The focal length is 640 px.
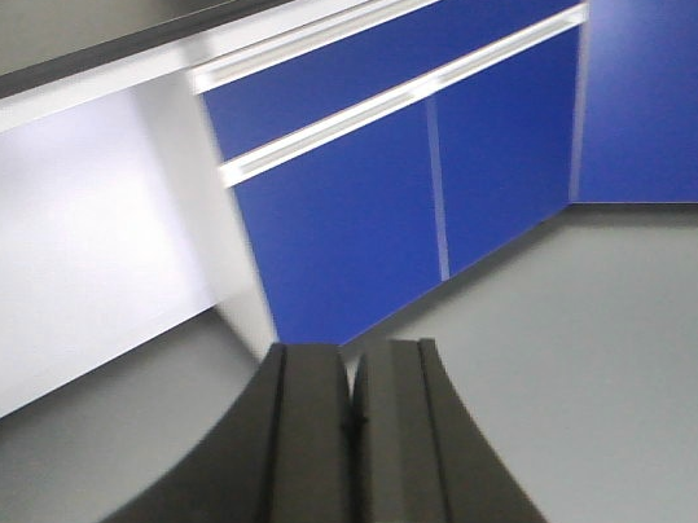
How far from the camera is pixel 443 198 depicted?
118.7cm

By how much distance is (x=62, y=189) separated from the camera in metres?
1.120

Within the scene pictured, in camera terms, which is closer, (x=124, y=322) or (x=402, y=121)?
(x=402, y=121)

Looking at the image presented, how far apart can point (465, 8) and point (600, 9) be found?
0.329m

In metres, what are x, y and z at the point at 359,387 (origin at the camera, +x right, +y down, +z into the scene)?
(0.002, 0.021, 0.105)

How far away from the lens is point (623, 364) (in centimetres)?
115.8

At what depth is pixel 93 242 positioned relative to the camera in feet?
3.941

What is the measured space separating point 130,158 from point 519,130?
2.422 ft

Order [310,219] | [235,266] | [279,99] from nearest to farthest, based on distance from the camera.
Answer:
[279,99] → [310,219] → [235,266]

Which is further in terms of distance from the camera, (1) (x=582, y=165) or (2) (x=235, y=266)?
(1) (x=582, y=165)

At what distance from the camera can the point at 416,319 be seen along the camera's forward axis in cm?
132.9

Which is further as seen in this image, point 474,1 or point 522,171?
point 522,171

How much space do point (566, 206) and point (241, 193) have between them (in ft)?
2.975

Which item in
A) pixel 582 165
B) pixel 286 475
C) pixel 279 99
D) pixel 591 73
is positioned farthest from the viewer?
pixel 582 165

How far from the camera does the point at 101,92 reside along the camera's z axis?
29.11 inches

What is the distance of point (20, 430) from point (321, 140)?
84.1 centimetres

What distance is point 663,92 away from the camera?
1.241 m

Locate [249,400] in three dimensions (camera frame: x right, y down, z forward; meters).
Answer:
(-0.015, 0.021, 0.097)

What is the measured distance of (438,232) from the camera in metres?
1.221

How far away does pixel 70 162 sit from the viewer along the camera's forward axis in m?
1.104

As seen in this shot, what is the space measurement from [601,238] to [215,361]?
34.63 inches

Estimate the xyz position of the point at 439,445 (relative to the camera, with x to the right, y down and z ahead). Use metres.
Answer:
(0.012, 0.025, 0.088)

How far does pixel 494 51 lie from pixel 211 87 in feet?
1.718
